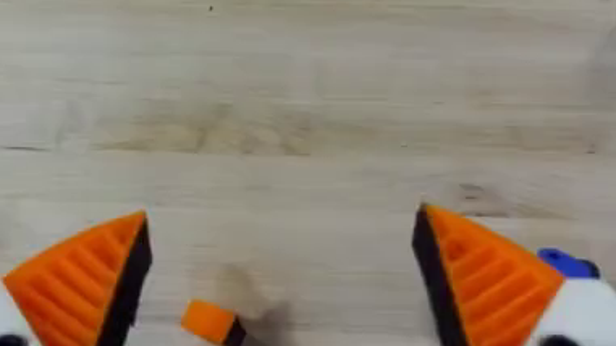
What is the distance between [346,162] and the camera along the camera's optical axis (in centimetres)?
47.4

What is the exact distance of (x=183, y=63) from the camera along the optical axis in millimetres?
504

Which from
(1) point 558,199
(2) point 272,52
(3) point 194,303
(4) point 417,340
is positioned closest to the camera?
(3) point 194,303

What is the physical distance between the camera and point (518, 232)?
45.5cm

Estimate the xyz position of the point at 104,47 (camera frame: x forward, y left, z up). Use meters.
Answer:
(0.509, 0.178, 0.110)

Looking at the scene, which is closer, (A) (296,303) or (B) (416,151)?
(A) (296,303)

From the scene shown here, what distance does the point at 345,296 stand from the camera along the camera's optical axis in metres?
0.43

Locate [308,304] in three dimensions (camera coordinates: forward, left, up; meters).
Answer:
(0.432, 0.000, -0.097)

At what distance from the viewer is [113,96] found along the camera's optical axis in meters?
0.49

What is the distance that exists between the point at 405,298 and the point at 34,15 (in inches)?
15.84

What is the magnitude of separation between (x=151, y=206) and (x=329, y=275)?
0.487 ft

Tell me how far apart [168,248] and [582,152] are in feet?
1.08

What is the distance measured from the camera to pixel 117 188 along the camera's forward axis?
1.515 feet

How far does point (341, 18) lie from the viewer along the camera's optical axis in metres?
0.52

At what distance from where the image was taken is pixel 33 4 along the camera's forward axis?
0.53m

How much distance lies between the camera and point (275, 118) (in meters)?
0.49

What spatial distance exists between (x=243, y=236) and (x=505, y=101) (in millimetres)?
240

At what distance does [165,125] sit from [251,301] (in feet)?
0.53

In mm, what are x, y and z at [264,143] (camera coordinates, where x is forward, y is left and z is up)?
(479, 36, 24)

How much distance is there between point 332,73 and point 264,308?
8.01 inches

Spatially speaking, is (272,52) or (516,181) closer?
(516,181)

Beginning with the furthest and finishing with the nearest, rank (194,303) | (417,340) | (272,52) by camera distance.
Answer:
1. (272,52)
2. (417,340)
3. (194,303)

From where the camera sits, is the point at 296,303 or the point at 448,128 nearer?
the point at 296,303
